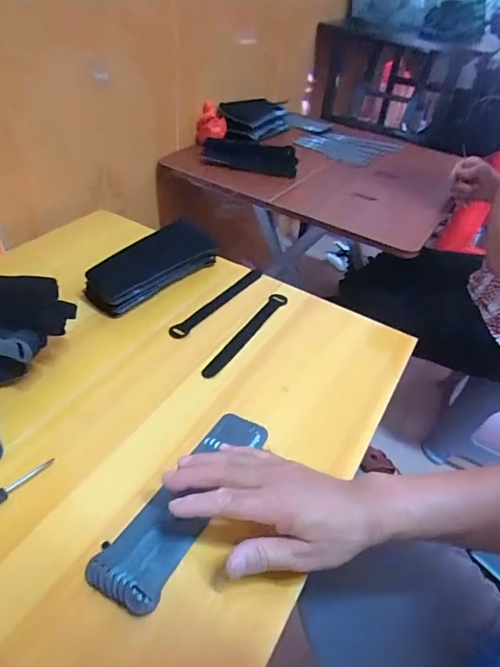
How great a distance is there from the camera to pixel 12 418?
449 mm

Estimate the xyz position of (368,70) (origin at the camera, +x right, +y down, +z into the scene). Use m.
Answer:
(0.425, -0.944, 1.567)

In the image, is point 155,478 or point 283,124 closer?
point 155,478

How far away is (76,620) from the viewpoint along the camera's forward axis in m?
0.324

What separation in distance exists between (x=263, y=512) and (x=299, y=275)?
4.385 ft

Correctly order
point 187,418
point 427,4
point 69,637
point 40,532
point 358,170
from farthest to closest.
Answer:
point 427,4 > point 358,170 > point 187,418 > point 40,532 > point 69,637

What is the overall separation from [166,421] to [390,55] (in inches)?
66.37

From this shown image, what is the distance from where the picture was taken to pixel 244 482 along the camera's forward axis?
0.349m

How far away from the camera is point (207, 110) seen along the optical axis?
0.974 metres

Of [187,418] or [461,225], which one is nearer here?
[187,418]

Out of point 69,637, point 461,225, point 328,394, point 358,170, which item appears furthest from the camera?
point 461,225

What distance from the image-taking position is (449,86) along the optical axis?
4.677 feet

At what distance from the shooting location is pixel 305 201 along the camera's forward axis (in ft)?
2.833

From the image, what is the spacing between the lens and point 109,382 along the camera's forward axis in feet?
1.617

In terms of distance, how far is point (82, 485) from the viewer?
0.402 m

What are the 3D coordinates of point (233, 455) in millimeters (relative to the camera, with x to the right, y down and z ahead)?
(-14, 106, 379)

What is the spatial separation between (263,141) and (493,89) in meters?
1.043

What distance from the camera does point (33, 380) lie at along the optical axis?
49.1cm

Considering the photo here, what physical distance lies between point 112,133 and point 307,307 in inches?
39.46

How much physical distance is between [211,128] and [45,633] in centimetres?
96.6

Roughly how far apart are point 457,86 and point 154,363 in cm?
149.1

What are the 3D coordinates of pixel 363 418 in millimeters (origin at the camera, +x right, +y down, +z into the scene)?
(126, 95, 485)
